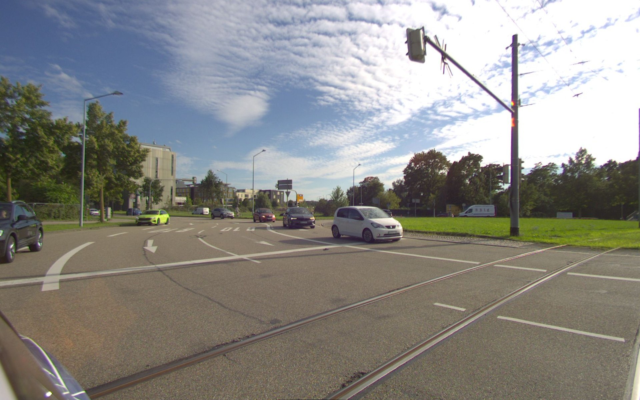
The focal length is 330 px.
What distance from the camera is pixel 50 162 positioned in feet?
71.1

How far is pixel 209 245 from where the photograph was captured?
13.0 m

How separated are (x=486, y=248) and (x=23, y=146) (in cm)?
2439

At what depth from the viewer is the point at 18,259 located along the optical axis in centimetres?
940

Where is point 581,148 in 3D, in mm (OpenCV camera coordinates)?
(49186, -8994, 61481)

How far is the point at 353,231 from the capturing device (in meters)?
14.1

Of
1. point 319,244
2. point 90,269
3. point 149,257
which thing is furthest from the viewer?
point 319,244

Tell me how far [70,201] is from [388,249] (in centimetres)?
4441

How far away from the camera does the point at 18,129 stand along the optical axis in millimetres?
20164

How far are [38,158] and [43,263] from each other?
16903 mm

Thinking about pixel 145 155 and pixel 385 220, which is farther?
pixel 145 155

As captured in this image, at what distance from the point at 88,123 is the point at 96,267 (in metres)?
26.6

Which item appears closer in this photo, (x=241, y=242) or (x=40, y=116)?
(x=241, y=242)

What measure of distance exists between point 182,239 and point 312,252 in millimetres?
8038

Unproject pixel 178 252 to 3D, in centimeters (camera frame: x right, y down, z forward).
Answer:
(-448, 171, 1090)

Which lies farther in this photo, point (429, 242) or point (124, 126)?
point (124, 126)

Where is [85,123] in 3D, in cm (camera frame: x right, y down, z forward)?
(-1754, -557, 2537)

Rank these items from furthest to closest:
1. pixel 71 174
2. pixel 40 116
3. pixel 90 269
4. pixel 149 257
pixel 71 174
pixel 40 116
pixel 149 257
pixel 90 269

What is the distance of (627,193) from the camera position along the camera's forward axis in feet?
179

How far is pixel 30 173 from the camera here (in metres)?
22.3

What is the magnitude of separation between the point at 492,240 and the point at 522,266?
5.80m

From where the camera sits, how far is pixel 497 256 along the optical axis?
31.3 ft

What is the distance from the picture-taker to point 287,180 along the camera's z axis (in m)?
41.4
